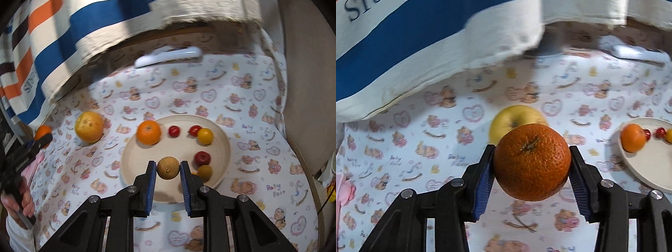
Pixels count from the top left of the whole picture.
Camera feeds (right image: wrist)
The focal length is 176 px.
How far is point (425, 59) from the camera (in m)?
0.172
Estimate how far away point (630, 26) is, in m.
0.382
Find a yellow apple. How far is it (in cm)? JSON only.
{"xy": [508, 120], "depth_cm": 23.9}
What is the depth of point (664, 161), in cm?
23.3
